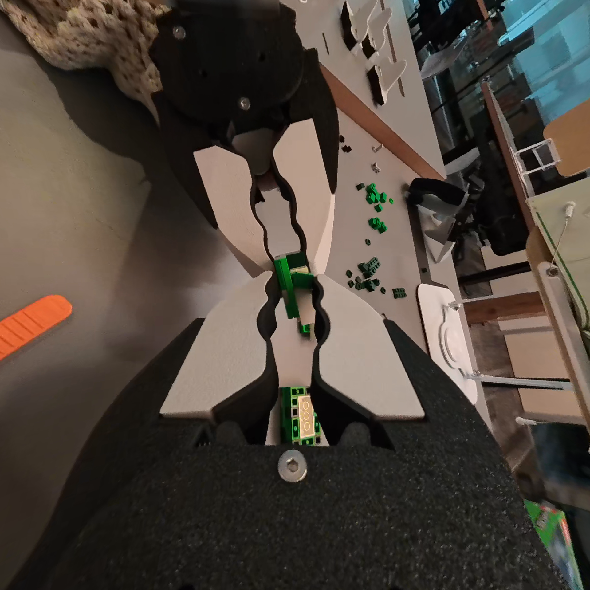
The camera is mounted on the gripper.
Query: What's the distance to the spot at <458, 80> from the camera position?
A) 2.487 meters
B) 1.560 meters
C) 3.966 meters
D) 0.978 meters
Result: C)
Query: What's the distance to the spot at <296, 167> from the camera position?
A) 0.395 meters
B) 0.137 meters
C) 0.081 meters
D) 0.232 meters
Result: B)
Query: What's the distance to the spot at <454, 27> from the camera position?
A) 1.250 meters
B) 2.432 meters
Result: B)
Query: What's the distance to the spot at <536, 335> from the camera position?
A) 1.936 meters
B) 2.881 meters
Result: B)
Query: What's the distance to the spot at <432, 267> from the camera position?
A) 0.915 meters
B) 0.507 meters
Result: B)
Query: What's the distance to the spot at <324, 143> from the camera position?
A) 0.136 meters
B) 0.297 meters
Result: A)
